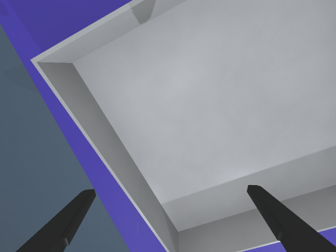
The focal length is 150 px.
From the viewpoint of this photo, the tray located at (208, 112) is 14.1cm away.
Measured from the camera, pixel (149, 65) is 12.7cm away.
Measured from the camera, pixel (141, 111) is 14.2cm away.
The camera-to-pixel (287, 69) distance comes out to 12.8cm.
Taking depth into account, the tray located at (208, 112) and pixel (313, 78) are 9.0cm apart.
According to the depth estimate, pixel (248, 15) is 11.4cm from the camera.
